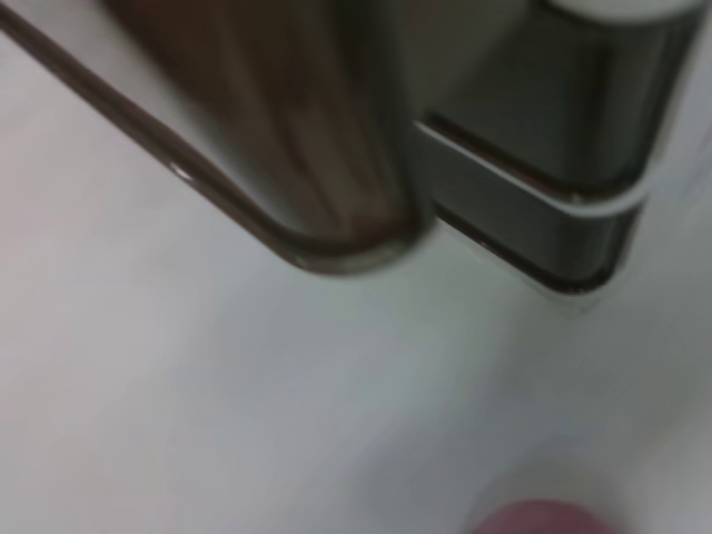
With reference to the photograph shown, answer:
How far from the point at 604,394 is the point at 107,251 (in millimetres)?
249

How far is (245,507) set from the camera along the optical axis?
30.2 centimetres

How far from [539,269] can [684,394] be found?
0.074 m

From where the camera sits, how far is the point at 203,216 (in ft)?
1.171

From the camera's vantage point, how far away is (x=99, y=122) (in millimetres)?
393

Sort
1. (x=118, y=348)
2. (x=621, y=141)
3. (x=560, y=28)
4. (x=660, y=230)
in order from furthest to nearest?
(x=118, y=348) > (x=660, y=230) > (x=621, y=141) > (x=560, y=28)

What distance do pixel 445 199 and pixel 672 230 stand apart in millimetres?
96

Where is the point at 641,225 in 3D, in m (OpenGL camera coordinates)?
(0.104, 0.012, -0.239)

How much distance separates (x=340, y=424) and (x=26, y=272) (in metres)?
0.190

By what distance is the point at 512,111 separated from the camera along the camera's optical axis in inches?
7.19

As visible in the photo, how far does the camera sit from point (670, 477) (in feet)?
0.871

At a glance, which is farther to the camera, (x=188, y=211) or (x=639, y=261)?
(x=188, y=211)

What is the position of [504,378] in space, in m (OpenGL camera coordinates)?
(0.070, -0.050, -0.293)

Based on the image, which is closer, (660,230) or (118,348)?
(660,230)

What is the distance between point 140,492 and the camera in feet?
1.034

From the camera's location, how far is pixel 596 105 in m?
0.159

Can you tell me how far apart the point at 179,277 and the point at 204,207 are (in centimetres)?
3.9

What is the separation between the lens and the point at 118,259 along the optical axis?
360 millimetres

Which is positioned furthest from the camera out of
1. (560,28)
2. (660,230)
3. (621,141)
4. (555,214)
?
(660,230)

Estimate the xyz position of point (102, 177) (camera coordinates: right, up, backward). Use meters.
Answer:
(-0.129, 0.046, -0.380)

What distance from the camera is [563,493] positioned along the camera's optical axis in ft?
0.894

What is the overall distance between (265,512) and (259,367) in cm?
6.3
